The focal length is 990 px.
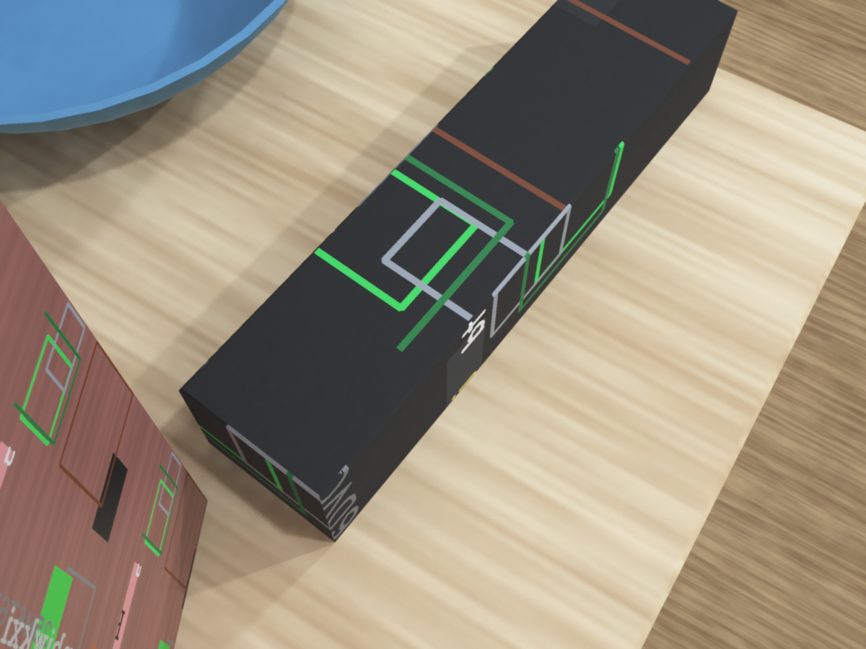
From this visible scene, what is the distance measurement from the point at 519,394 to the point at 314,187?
95 mm

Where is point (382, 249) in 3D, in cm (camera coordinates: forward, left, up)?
(25.8, 1.3, 2.0)

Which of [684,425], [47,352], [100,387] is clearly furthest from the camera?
[684,425]

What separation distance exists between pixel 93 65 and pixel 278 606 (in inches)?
7.61

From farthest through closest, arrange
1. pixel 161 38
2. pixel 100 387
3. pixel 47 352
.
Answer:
pixel 161 38
pixel 100 387
pixel 47 352

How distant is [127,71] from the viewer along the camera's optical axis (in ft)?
1.08

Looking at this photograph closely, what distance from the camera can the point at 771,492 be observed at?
4.010 ft

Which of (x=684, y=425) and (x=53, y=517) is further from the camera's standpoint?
(x=684, y=425)

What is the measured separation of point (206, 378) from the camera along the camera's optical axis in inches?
9.51

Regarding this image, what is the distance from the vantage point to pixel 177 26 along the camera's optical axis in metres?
0.34

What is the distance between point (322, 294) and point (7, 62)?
16.3 cm

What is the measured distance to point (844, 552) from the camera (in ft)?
3.90

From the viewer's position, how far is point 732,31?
1575 mm

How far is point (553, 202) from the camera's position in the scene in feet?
0.87

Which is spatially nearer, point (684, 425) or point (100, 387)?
point (100, 387)

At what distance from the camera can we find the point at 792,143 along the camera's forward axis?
0.32 meters

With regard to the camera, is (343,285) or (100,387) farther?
(343,285)

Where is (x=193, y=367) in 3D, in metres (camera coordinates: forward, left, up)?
(0.285, 0.069, -0.012)

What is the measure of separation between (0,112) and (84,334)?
17.1 cm

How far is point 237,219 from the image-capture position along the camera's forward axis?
0.31 metres

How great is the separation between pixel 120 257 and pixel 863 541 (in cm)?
112.0

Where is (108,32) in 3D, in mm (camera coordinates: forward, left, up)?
(339, 112, 100)

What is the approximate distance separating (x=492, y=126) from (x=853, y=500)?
1.10m
